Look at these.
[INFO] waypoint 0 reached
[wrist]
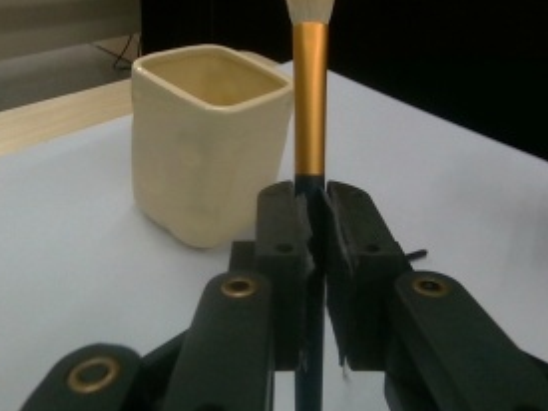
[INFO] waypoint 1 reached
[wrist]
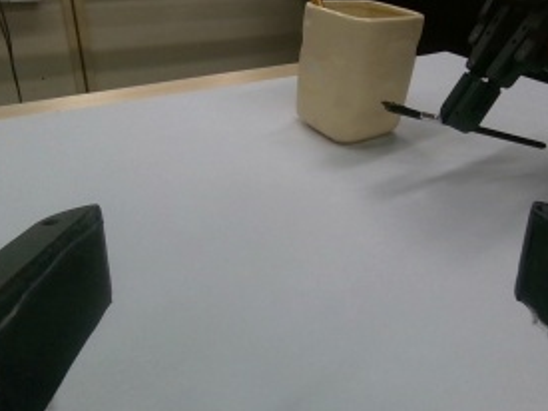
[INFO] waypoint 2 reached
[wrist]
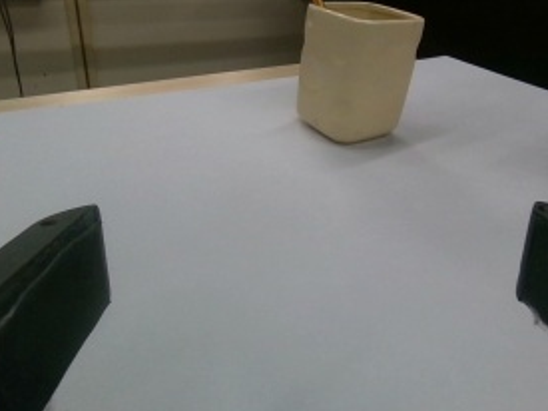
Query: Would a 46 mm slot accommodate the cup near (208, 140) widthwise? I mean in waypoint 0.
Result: No
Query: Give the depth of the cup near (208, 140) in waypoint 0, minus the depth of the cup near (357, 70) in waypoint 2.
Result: -116 mm
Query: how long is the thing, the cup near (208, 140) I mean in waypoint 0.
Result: 139 mm
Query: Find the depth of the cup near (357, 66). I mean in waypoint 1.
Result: 350 mm
